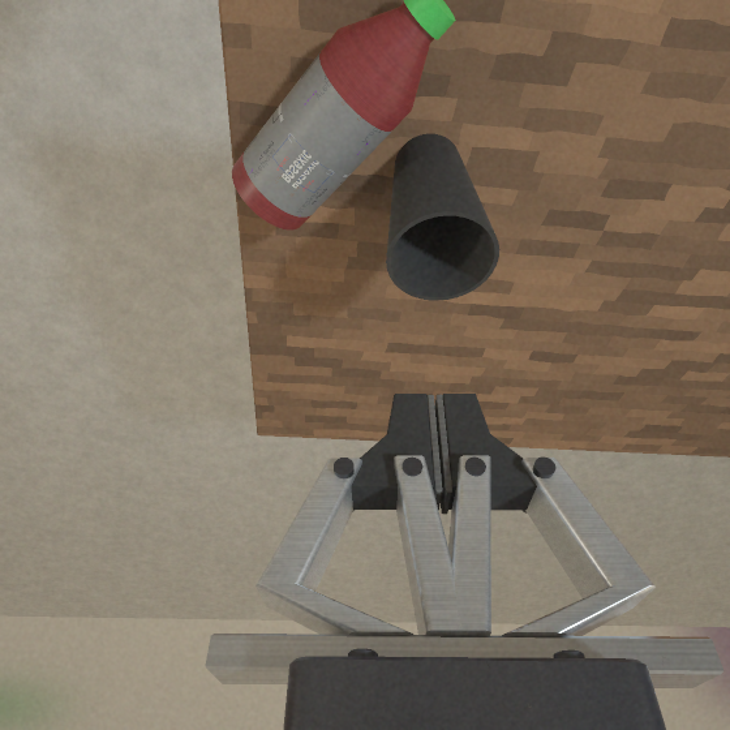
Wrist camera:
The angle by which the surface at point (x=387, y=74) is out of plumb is 60 degrees.
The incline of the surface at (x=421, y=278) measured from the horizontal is 84 degrees.
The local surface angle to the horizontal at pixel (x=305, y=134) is 29 degrees.
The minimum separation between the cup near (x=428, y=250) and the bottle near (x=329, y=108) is 0.025 metres.
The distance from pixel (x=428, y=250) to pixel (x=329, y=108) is 0.122 metres.
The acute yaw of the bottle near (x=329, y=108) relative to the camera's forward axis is 43 degrees.
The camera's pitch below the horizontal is 39 degrees.
